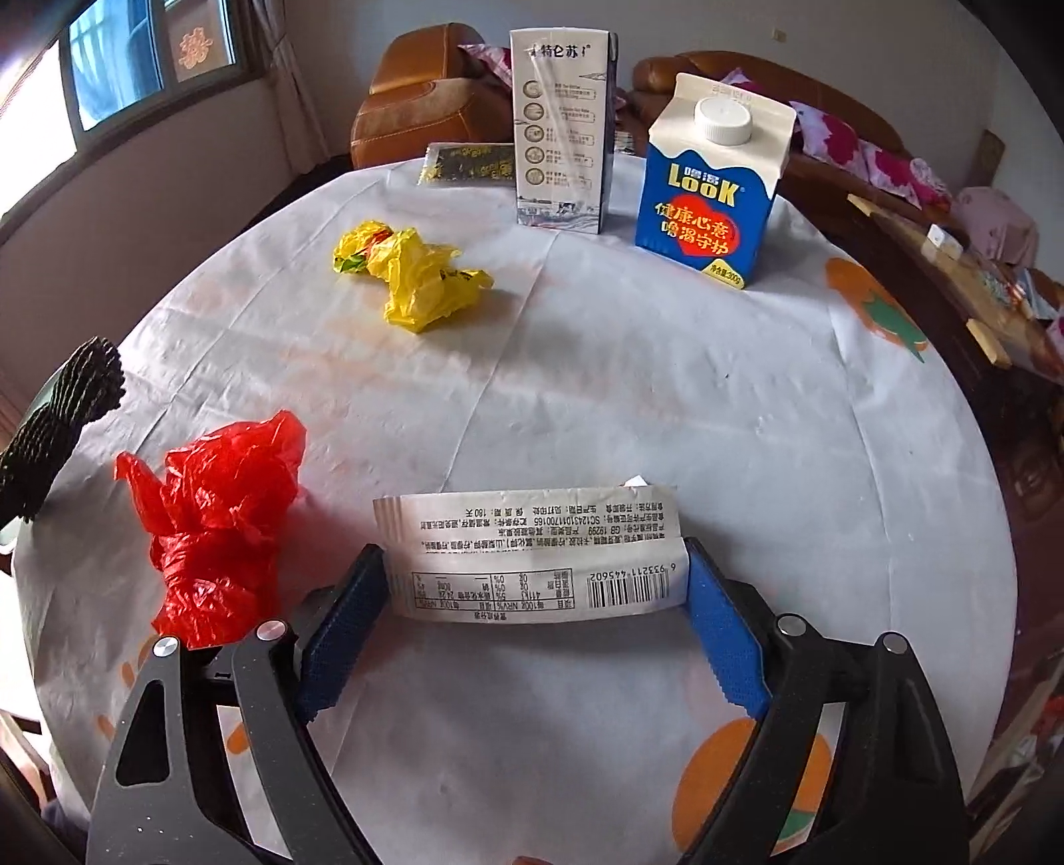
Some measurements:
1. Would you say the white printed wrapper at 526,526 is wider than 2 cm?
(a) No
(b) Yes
b
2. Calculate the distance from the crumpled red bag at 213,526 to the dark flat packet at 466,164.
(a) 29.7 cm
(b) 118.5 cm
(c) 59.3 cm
a
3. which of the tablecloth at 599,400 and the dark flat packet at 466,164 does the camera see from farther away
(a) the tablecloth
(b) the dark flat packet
b
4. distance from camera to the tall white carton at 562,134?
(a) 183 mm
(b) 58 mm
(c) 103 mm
a
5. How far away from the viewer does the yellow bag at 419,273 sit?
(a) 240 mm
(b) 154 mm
b
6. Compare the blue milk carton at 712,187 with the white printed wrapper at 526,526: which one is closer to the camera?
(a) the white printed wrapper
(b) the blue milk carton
a
